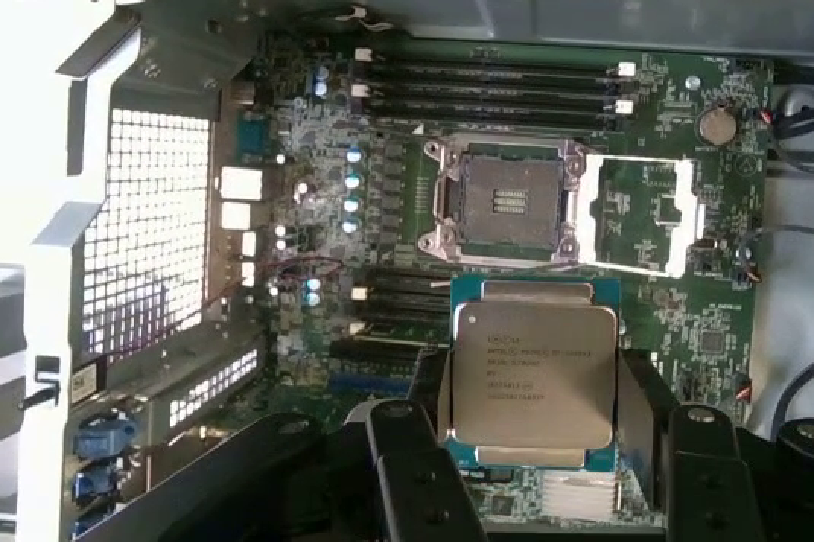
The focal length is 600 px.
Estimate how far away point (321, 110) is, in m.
0.358
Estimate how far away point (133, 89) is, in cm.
24.6
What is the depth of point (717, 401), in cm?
34.8
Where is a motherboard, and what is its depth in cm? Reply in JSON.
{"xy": [434, 160], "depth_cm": 35.3}
